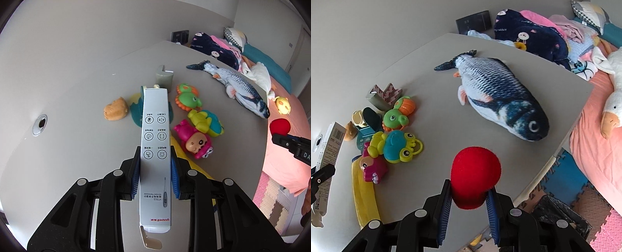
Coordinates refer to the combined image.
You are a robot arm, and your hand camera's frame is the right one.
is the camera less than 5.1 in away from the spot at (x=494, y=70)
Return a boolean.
false
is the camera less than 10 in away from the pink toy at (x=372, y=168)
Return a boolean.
true
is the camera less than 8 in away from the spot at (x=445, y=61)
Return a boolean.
false
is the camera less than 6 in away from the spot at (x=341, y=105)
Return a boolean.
false
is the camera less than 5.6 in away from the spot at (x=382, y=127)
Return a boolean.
false
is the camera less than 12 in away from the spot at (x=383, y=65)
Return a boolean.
false
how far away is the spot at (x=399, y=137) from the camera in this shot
8.0 in
